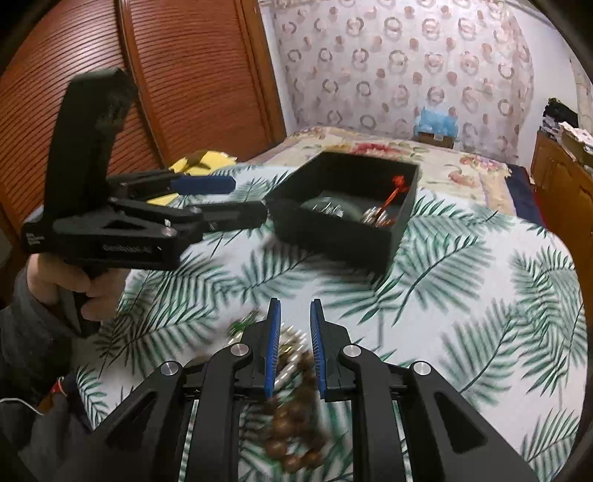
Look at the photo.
Question: Depth estimate for point <370, 159>, please.
Answer: I'd say 25.1 cm.

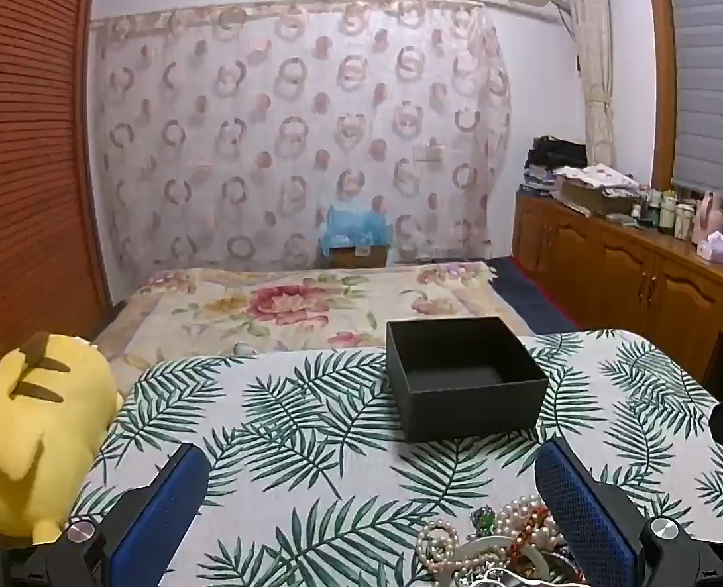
Question: Depth estimate for point <496, 401>, please.
Answer: I'd say 32.4 cm.

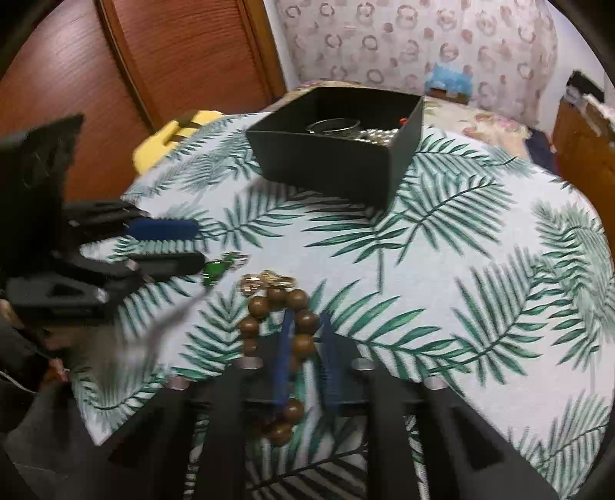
Question: Depth estimate for point <138, 107>, please.
Answer: I'd say 59.2 cm.

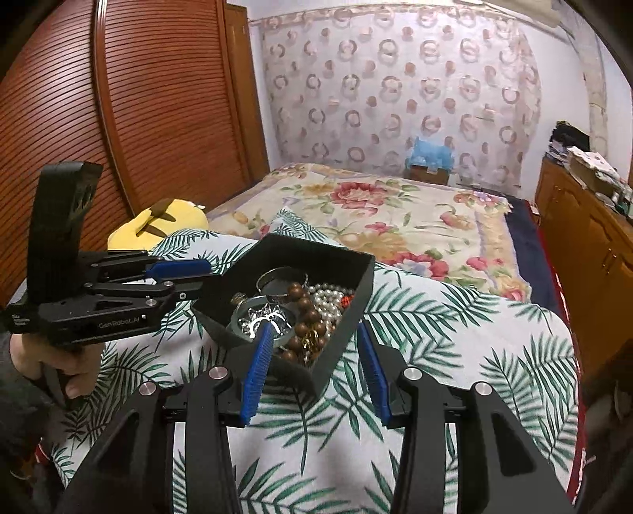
Question: Depth estimate for point <312, 281>, please.
Answer: I'd say 27.9 cm.

